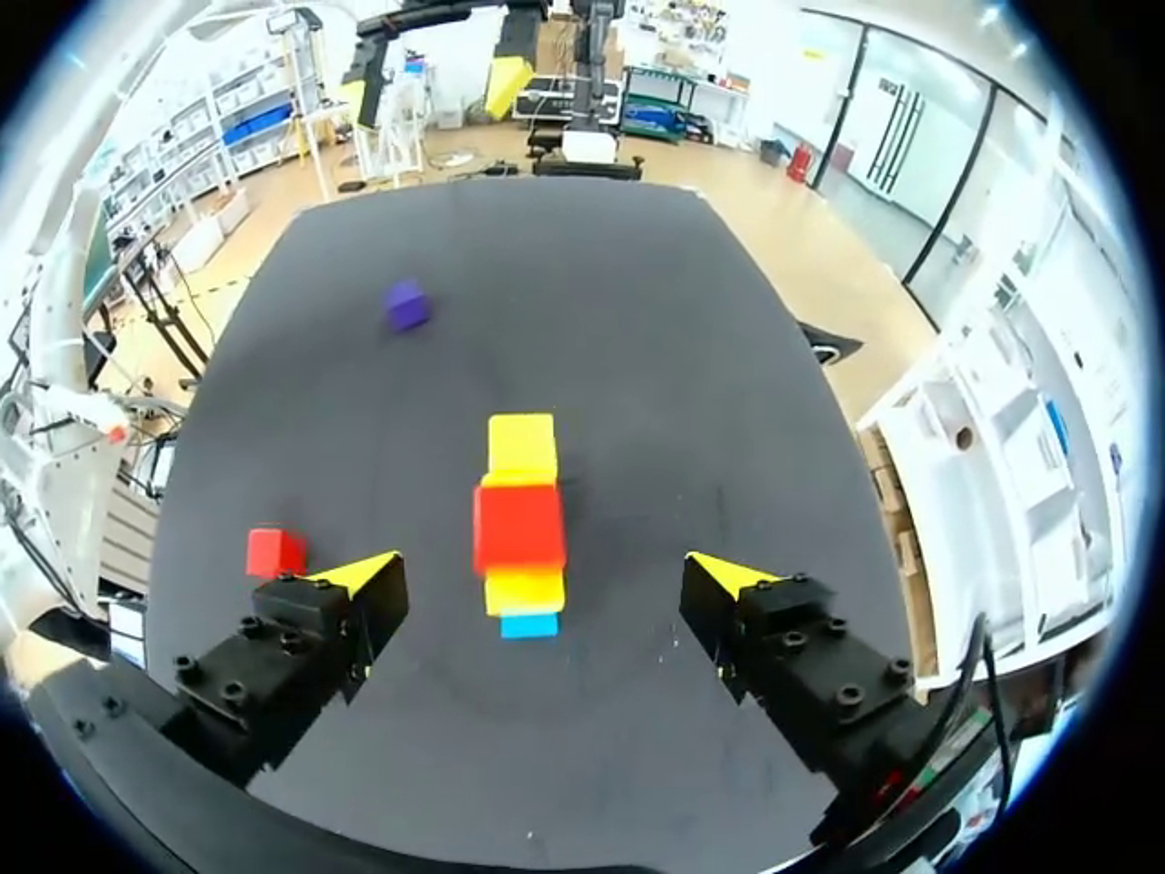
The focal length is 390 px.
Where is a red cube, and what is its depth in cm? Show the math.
Position in the image: (519, 532)
Edges: (476, 530), (564, 528)
Apparent size = sqrt((564 - 476)^2 + (530 - 528)^2) = 88 px
Actual size: about 3.0 cm
Distance from the camera = focal length * actual size / apparent size = 390 * 3.0 / 88 = 13.3 cm
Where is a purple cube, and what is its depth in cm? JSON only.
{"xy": [406, 304], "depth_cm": 31.0}
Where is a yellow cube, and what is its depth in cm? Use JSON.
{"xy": [516, 592], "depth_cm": 14.2}
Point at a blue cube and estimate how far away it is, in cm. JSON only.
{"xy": [543, 623], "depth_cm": 18.7}
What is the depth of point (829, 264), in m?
1.975
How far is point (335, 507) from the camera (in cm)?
23.8
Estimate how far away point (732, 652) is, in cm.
7.2
